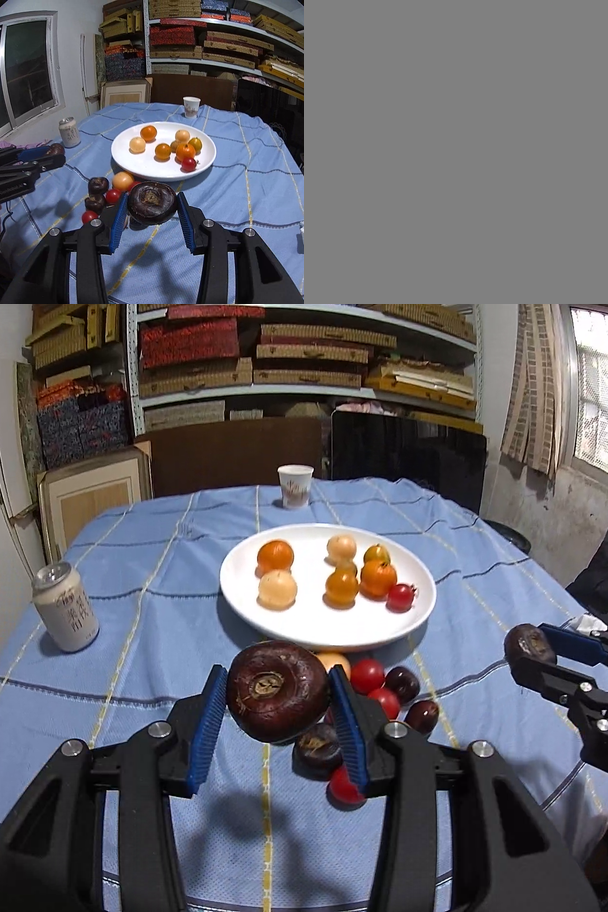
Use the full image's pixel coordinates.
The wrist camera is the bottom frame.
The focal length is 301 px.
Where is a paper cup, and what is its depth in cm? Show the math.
Location: (294, 485)
Edge pixels: (280, 488), (311, 484)
Apparent size = √((311 − 280)² + (488 − 484)²) = 31 px
True size ≈ 6.2 cm
Depth = focal length × true size ÷ apparent size = 301 × 6.2 ÷ 31 = 60.2 cm
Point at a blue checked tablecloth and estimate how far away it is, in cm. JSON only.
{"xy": [164, 630], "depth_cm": 31.6}
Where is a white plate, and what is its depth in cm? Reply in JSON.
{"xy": [420, 615], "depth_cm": 28.8}
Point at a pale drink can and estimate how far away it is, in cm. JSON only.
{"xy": [65, 608], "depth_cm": 25.9}
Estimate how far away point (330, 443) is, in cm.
128.6
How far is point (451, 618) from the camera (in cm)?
31.9
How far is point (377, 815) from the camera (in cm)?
16.2
